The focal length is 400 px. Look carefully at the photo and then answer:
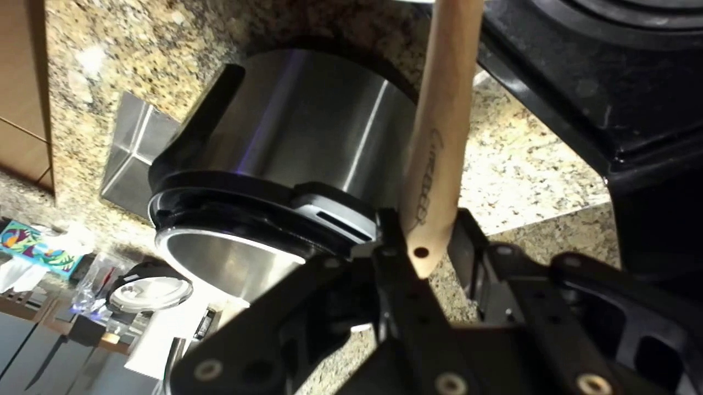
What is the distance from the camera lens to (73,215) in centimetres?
107.2

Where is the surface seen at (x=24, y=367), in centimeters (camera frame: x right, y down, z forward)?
(-312.0, 160.4, 382.3)

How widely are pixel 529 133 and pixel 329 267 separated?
1.156ft

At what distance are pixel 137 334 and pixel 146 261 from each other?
13.60 inches

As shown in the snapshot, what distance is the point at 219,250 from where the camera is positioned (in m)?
0.40

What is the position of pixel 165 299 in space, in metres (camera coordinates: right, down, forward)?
(-0.591, 0.316, 1.259)

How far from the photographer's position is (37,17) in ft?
3.96

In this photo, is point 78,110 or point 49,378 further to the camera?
point 49,378

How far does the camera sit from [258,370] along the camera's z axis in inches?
3.32

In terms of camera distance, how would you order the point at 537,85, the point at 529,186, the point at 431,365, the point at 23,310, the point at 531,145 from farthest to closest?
the point at 23,310 → the point at 529,186 → the point at 531,145 → the point at 537,85 → the point at 431,365

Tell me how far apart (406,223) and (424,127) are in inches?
1.44

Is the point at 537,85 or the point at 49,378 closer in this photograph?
the point at 537,85

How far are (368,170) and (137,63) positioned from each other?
0.35 meters

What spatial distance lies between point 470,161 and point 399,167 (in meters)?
0.16

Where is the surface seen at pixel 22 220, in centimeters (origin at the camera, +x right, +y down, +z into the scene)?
(-103.1, 7.0, 125.4)

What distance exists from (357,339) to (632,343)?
2.139 feet

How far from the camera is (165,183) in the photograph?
302mm

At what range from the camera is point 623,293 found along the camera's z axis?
10.6 cm

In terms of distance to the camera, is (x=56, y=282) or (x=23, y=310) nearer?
(x=56, y=282)

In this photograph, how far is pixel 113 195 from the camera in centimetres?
95.9

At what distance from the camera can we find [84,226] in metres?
1.13

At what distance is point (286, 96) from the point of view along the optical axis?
319mm

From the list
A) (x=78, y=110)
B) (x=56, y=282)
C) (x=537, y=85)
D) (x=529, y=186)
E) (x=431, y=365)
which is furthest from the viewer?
(x=56, y=282)
